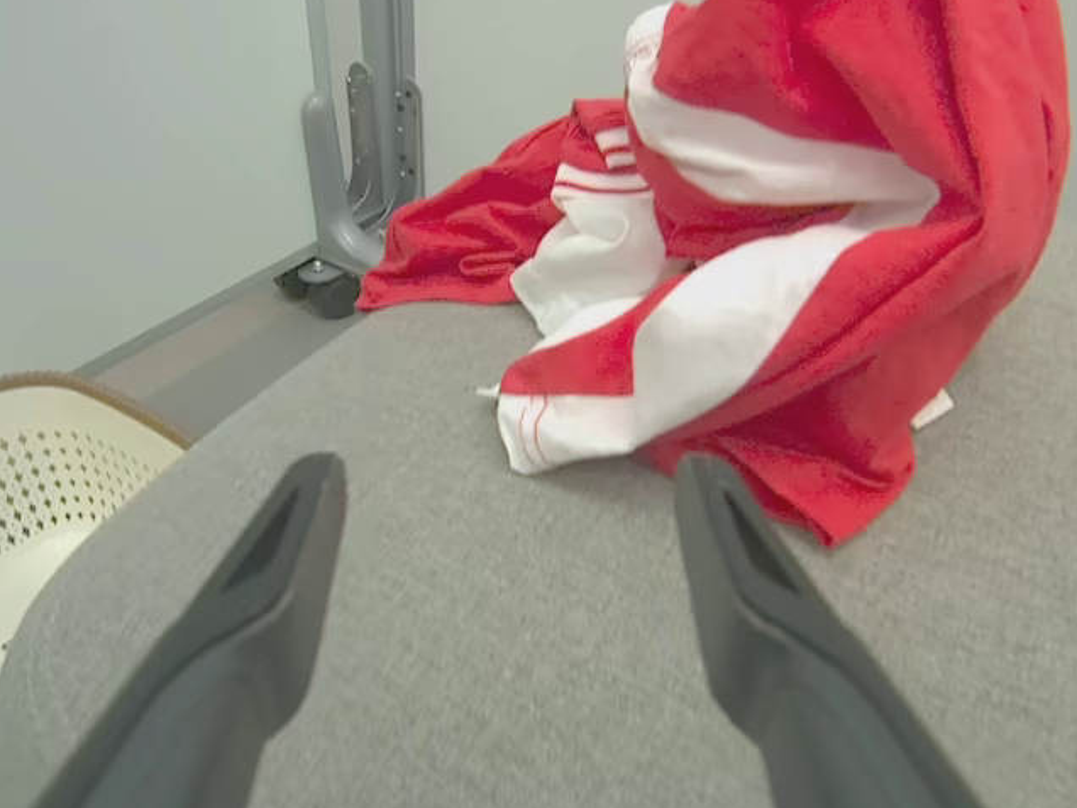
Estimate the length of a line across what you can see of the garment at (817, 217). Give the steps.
Real span ≈ 18.6 cm
Opposite edges: (512, 466), (1058, 22)
Span in the image = √((1058 - 512)² + (466 - 22)²) = 704 px
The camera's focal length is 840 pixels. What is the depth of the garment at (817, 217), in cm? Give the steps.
Distance = focal length · real span / span in the image = 840 · 18.6 / 704 = 22.2 cm
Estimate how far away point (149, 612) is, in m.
0.231
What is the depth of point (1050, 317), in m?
0.321
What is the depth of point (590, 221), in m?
0.298
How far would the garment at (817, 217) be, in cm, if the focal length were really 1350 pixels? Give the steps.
Distance = focal length · real span / span in the image = 1350 · 18.6 / 704 = 35.7 cm
